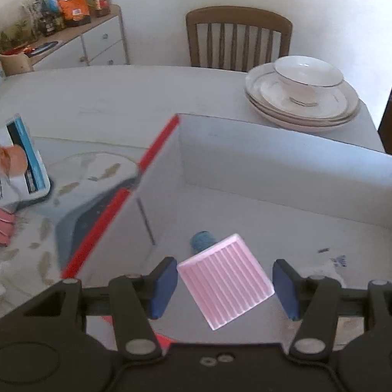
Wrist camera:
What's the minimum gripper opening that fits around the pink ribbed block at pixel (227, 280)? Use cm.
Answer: 4.1
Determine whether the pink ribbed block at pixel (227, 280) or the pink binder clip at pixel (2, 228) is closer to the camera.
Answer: pink ribbed block
